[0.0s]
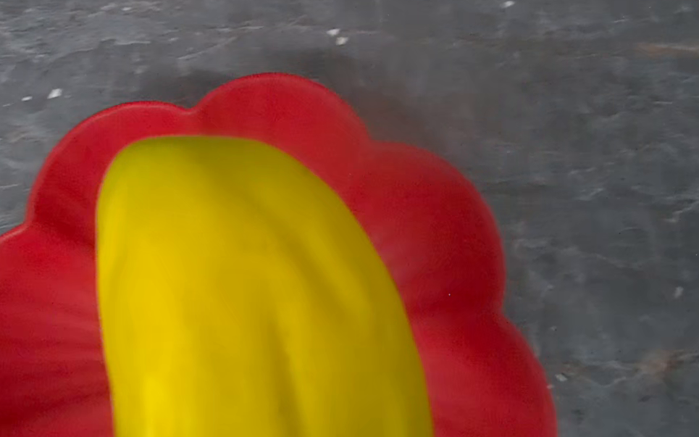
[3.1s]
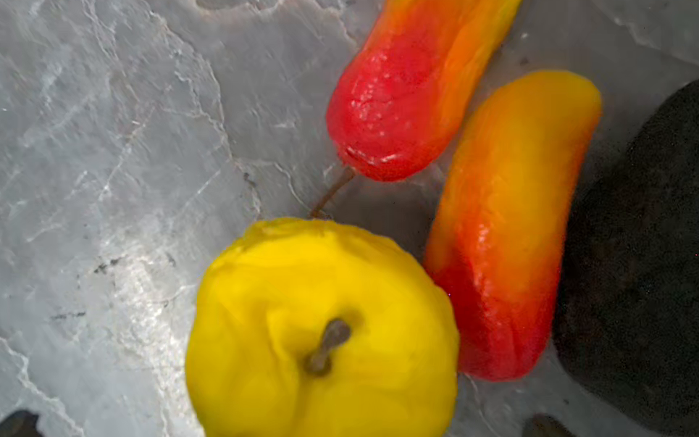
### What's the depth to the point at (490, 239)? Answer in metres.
0.133 metres

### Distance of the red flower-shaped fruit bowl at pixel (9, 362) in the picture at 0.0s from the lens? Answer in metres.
0.206 metres

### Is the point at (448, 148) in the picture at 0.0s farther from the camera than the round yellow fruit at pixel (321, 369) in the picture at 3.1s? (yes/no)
yes

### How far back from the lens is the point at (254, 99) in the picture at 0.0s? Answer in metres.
0.223 metres

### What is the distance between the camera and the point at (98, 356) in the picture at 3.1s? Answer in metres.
0.165 metres

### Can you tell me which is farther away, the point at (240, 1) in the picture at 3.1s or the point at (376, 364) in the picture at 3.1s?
the point at (240, 1) in the picture at 3.1s

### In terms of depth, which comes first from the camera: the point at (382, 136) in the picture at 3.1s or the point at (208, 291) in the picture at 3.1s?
the point at (208, 291) in the picture at 3.1s

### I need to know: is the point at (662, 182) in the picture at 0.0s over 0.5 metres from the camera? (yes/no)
no

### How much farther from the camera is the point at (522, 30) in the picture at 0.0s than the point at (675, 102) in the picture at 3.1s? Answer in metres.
0.161 metres

